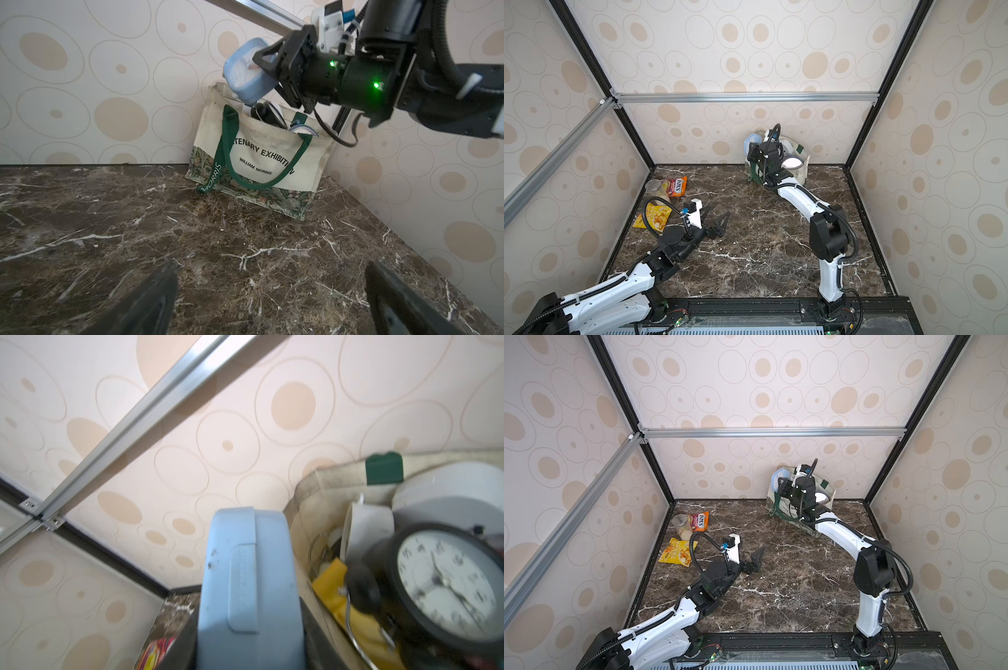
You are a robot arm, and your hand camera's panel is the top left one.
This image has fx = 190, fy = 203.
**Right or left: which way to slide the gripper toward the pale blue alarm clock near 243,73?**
left

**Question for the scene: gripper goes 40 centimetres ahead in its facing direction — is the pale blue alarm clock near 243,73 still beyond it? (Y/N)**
N

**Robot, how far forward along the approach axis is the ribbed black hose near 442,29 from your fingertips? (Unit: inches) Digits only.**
5

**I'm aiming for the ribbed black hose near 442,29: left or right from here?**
right

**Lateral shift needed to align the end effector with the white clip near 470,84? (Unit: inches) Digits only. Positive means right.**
7

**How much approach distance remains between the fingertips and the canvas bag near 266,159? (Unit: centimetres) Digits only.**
32

